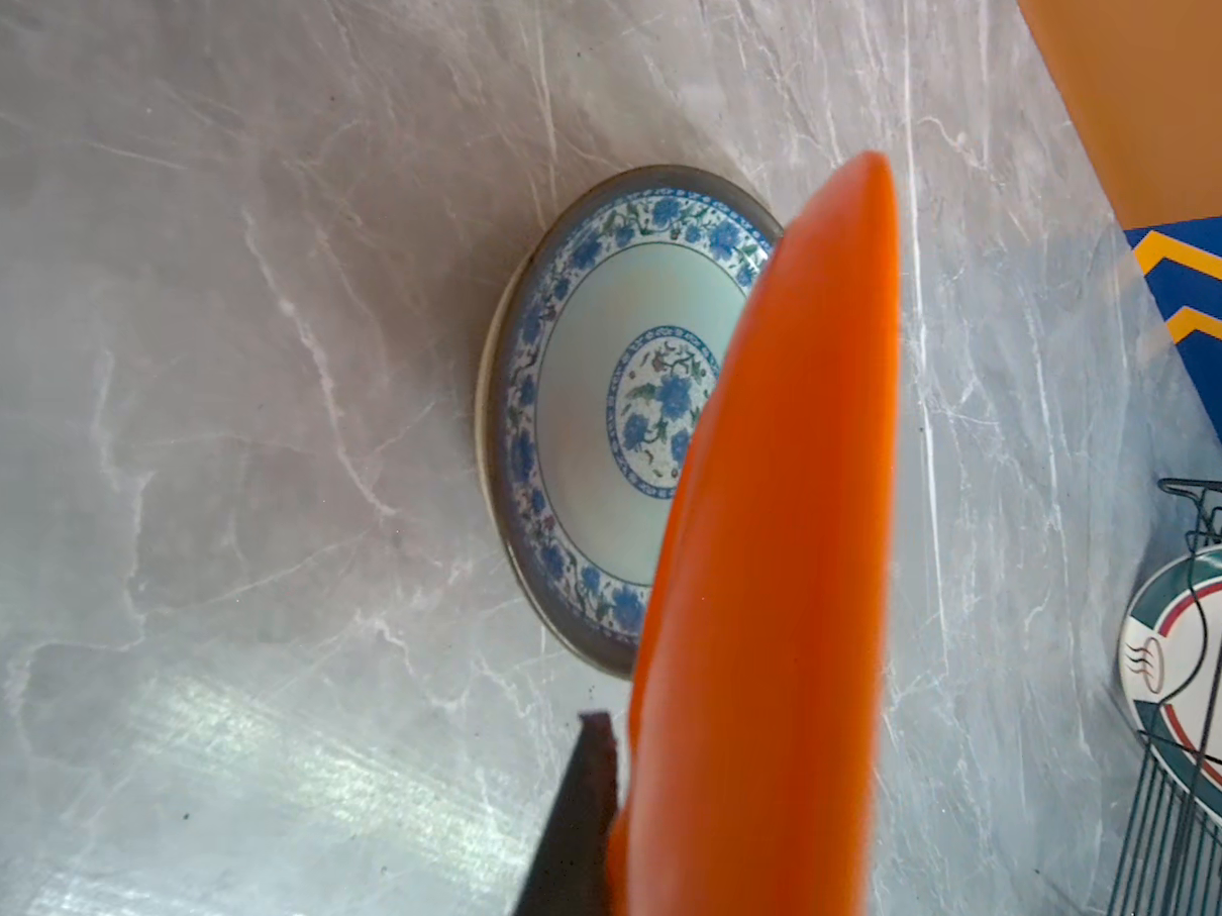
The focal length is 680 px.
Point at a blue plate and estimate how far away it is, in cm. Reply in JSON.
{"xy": [614, 322], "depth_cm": 21.4}
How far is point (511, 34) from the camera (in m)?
0.215
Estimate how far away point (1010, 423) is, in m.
0.391
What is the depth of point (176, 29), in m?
0.165
